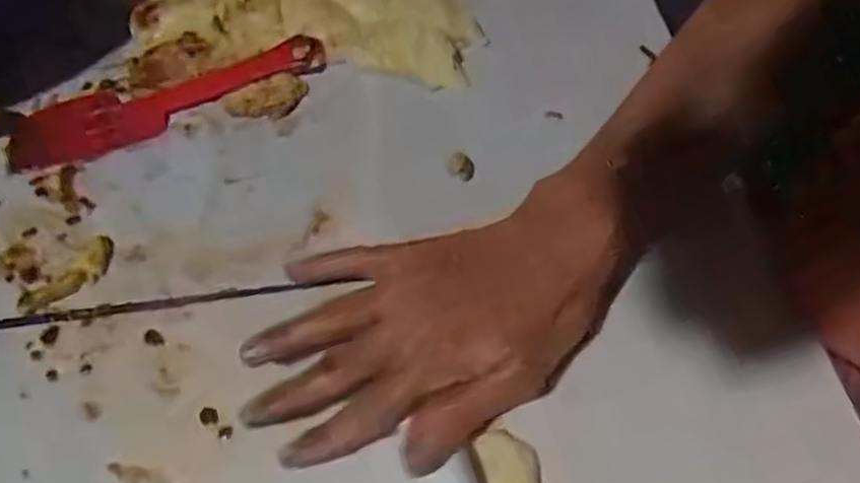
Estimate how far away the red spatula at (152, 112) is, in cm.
47.6
